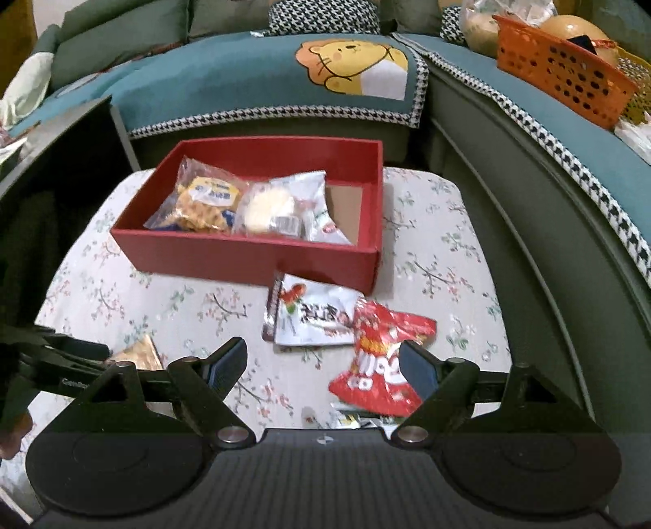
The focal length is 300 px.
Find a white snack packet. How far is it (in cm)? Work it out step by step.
Location: (306, 313)
Edges: (267, 306), (351, 323)
Size in the image = √((351 - 267)² + (323 - 306)²) = 86 px
Actual size ≈ 7.6 cm
Depth = focal length × actual size / size in the image = 300 × 7.6 / 86 = 26.5 cm
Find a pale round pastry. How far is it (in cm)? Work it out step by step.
Location: (269, 202)
Edges: (244, 224), (289, 193)
Size in the image = √((289 - 244)² + (224 - 193)²) = 55 px
Actual size ≈ 5.4 cm
Depth = focal length × actual size / size in the image = 300 × 5.4 / 55 = 29.5 cm
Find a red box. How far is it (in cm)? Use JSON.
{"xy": [351, 164], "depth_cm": 37.7}
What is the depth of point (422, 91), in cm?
52.5
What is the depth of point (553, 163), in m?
0.258
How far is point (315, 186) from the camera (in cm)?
34.2
